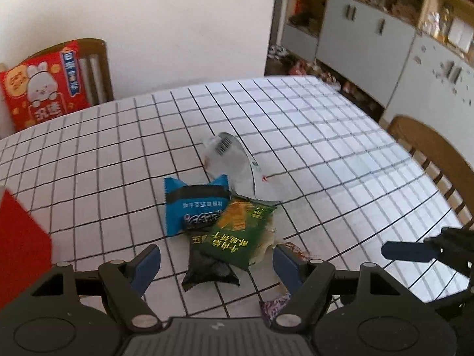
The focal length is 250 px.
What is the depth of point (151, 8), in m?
0.763
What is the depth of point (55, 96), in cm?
72.1
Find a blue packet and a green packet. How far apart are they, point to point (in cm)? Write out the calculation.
Blue packet: pixel (193, 206), depth ≈ 25.7 cm
Green packet: pixel (231, 241), depth ≈ 22.1 cm
Gap across the image ≈ 4.9 cm
Depth gap = 25.7 - 22.1 = 3.6 cm
Straight-line distance = √(gap across the image² + depth gap²) = √(4.9² + 3.6²) = 6.1 cm
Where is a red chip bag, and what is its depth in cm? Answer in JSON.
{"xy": [43, 89], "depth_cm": 68.0}
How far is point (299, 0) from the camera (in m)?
2.069
